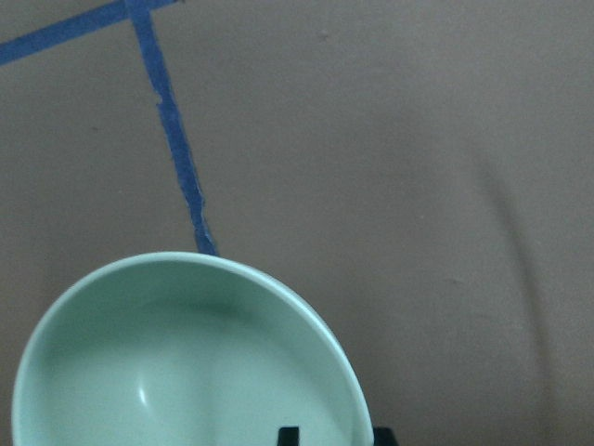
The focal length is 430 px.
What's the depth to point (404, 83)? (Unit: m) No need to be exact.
0.19 m
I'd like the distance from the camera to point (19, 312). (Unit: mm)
217 mm
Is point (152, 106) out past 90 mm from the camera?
yes
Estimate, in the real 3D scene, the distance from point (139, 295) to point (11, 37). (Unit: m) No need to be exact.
0.14 m
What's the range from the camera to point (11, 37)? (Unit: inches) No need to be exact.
8 in
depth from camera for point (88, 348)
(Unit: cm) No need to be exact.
19 cm
